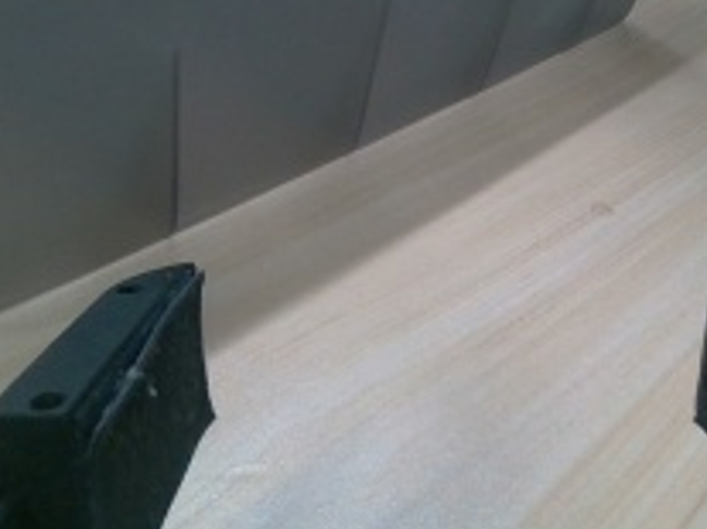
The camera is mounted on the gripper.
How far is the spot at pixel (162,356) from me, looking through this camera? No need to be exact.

Around 8 cm.

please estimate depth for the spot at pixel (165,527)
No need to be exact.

Around 13 cm.

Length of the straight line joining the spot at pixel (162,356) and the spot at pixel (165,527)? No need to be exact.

Around 6 cm.

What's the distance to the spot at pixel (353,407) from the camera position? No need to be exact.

Around 15 cm.

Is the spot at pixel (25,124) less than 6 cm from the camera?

No.

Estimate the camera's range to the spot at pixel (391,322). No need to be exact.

Around 17 cm.

